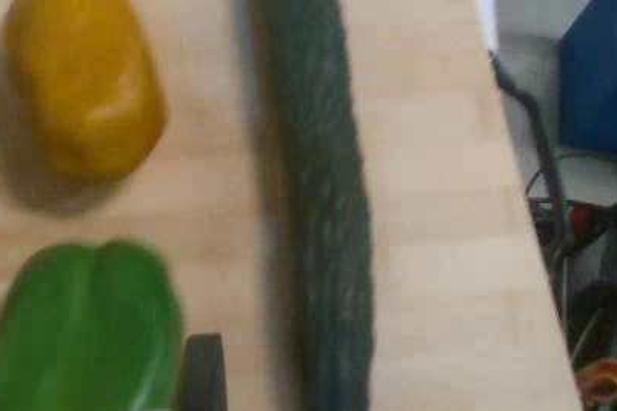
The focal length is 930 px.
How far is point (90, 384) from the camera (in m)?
0.321
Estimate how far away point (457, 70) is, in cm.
44.5
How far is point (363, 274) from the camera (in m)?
0.377
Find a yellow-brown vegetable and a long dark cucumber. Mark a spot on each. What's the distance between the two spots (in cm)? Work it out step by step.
Yellow-brown vegetable: pixel (85, 77), depth ≈ 35.5 cm
Long dark cucumber: pixel (311, 165), depth ≈ 38.5 cm
Gap across the image ≈ 9.4 cm
Depth gap = 38.5 - 35.5 = 3.0 cm
Straight-line distance = √(gap across the image² + depth gap²) = √(9.4² + 3.0²) = 9.9 cm
